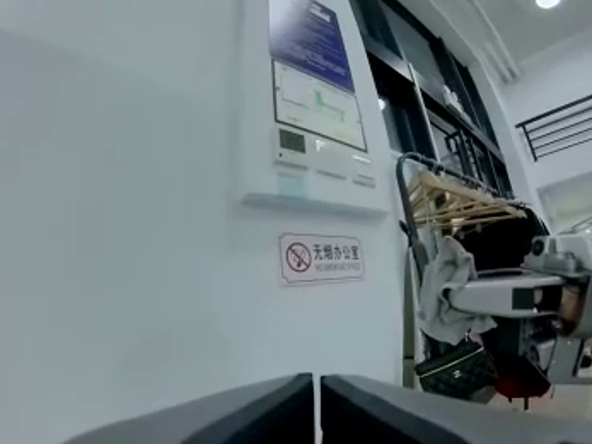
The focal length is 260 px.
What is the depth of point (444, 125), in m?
2.401
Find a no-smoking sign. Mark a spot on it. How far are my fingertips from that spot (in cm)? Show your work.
Where the fingertips would meet: pixel (336, 370), depth ≈ 11.0 cm
No-smoking sign: pixel (307, 257), depth ≈ 58.2 cm
Forward = object depth − fingertip depth = 58.2 − 11.0 = 47.2 cm
Right of the fingertips ≈ -3.3 cm
Down from the fingertips ≈ -4.3 cm
Distance = √(forward² + right² + down²) = √(47.2² + (-3.3)² + (-4.3)²) = 47.5 cm
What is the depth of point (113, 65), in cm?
37.4
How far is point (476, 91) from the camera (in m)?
4.515
